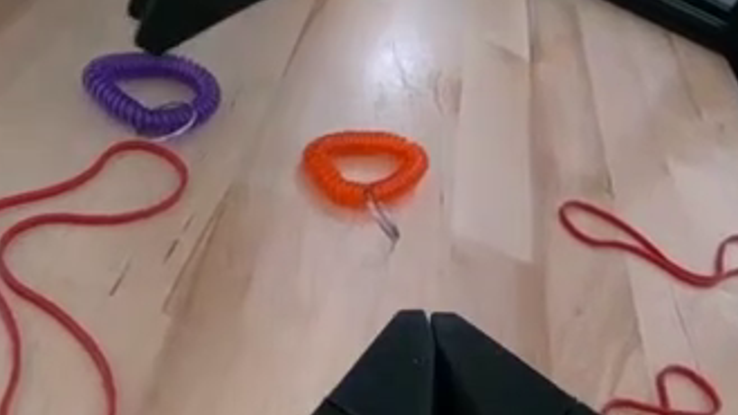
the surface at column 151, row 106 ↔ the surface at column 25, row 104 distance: 48 millimeters
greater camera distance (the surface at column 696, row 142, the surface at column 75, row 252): the surface at column 696, row 142
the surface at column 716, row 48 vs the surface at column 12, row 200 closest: the surface at column 12, row 200
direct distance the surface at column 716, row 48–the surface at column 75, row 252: 565 millimeters
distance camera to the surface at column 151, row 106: 298 millimeters
